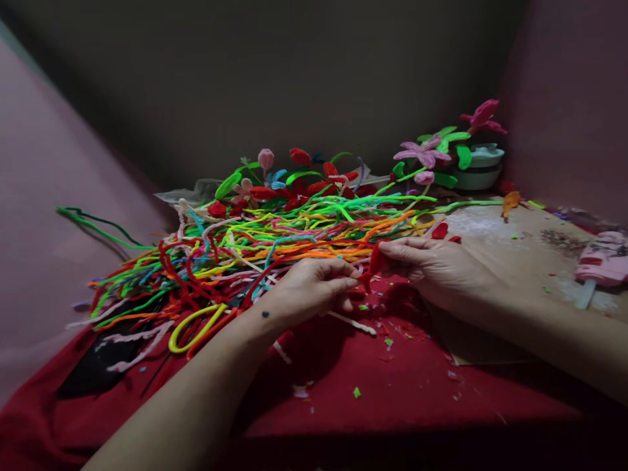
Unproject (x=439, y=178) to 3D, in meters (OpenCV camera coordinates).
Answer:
(0.242, -0.145, 0.390)

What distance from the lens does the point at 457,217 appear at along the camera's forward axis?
1.180 ft

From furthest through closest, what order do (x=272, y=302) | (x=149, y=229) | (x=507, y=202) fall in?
(x=149, y=229) > (x=507, y=202) > (x=272, y=302)

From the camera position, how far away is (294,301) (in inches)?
6.98

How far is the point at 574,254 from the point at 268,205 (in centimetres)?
48.0

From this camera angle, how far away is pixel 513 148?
0.371 metres

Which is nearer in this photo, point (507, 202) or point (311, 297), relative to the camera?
point (311, 297)

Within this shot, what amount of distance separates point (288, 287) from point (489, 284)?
167mm

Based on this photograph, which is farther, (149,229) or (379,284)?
(149,229)

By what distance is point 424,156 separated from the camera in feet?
1.171

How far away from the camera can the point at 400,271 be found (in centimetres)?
24.4

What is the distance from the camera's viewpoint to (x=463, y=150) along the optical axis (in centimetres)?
35.3

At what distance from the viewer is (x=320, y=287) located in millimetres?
191

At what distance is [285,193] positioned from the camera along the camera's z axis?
40.8 centimetres

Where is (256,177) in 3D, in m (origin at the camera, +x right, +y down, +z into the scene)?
(-0.130, -0.175, 0.476)

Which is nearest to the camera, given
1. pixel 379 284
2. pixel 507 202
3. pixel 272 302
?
pixel 272 302

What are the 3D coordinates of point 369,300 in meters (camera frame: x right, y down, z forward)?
(0.073, 0.112, 0.268)

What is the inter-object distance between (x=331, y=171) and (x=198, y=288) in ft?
1.140

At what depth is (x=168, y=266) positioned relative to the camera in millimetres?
332

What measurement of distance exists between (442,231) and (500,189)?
19.6 cm

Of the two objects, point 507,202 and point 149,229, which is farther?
point 149,229

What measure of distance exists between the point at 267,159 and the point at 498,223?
42.5cm

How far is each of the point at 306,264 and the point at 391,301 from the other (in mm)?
138
